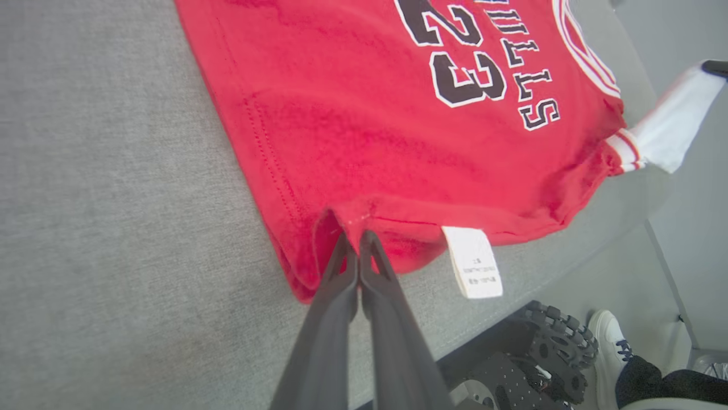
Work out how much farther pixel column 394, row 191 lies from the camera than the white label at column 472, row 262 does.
0.050 m.
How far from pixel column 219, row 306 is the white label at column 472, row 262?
0.110 m.
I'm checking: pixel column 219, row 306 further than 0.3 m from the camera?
No.
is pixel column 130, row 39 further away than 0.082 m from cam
Yes.
